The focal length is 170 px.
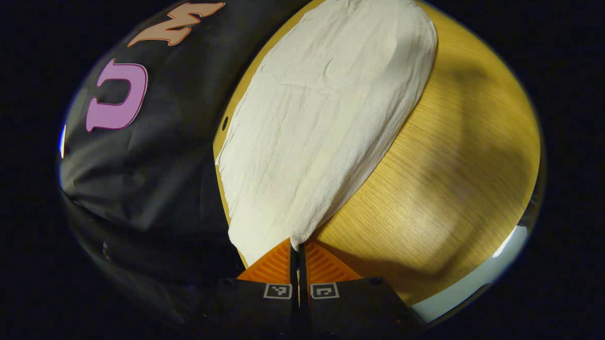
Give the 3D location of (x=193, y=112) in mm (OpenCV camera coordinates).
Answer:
(-405, -246, 474)

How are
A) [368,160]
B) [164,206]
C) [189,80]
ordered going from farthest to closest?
[164,206], [189,80], [368,160]

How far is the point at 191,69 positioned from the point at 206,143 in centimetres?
35.8

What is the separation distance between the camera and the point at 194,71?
37.7 centimetres

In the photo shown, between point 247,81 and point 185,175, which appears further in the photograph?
point 185,175

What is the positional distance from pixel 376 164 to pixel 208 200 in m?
0.73

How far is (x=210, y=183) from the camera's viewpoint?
0.65m

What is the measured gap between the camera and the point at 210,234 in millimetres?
637

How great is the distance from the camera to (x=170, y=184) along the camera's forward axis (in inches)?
19.89

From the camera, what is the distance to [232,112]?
456 millimetres

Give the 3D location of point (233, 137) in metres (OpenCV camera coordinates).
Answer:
(-0.160, -0.087, 0.350)

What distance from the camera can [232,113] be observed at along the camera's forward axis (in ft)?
1.49

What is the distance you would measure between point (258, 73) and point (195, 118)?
13.71 inches

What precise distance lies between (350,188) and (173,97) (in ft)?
2.07

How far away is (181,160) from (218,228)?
0.40 meters

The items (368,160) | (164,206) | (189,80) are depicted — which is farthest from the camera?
(164,206)

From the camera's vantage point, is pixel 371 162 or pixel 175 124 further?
pixel 175 124

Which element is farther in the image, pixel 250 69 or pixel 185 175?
pixel 185 175

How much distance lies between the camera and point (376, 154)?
0.348ft

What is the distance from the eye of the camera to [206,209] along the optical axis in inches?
24.93

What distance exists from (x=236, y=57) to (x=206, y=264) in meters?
0.90

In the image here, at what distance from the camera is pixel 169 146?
466mm

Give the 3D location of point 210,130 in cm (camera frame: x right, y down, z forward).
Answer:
(-37.6, -18.6, 57.4)
